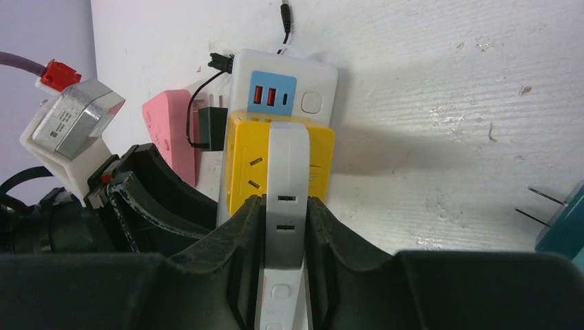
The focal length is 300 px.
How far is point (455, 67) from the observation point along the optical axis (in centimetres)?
18.7

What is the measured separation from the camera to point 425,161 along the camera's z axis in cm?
20.3

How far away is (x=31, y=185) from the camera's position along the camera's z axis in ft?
2.066

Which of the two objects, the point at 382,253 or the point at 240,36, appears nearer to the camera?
the point at 382,253

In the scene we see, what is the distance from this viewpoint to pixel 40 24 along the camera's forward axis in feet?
2.089

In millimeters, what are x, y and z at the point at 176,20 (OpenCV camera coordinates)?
(-162, -207, 424)

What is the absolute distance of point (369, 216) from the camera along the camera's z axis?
0.235 metres

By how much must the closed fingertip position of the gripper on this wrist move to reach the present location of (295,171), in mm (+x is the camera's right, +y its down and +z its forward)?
(6, -15, -26)

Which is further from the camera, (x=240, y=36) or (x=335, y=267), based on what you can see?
(x=240, y=36)

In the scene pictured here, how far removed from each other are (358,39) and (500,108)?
0.113m

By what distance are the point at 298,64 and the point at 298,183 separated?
5.07 inches

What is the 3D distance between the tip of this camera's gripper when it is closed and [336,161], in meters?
0.115

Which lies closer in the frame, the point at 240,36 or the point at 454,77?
the point at 454,77

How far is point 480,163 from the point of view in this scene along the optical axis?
0.181 m

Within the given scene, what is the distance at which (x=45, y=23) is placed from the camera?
0.642 metres

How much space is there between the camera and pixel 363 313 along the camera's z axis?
0.052 metres

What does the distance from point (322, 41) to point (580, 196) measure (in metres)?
0.200

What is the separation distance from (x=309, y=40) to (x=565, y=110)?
0.187m

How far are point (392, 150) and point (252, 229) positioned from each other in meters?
0.151

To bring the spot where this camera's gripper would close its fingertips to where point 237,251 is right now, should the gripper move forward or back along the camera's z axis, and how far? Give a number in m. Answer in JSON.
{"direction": "back", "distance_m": 0.071}

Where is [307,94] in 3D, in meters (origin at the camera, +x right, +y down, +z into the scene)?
(0.014, -0.053, 0.228)

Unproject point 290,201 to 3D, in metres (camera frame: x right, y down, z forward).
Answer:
(0.000, 0.015, 0.124)

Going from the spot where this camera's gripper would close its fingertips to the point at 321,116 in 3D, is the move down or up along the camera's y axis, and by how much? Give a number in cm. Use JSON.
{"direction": "up", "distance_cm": 5.6}

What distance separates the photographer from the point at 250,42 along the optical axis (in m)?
0.319

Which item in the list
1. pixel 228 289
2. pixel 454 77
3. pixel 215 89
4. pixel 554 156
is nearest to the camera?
pixel 228 289

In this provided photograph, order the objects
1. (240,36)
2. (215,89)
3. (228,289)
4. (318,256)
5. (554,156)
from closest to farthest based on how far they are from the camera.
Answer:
(228,289)
(318,256)
(554,156)
(240,36)
(215,89)
